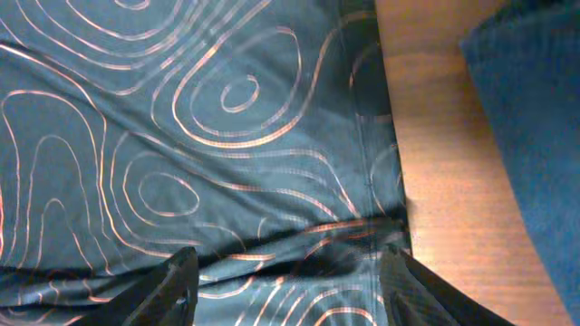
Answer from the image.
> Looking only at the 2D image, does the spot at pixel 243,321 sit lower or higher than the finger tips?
lower
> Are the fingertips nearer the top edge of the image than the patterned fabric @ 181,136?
no
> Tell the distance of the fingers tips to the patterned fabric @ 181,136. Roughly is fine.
around 12 cm
